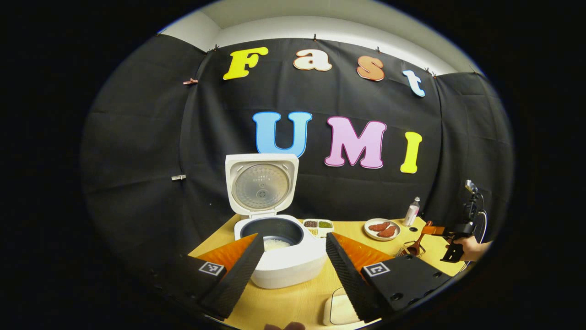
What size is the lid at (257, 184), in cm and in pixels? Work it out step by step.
Actual size: about 23.8 cm
Edge pixels: (226, 184), (295, 184)
Apparent size = 295 - 226 = 69 px
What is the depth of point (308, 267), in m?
0.273
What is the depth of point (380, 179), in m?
0.740
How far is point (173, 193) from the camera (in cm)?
70.8
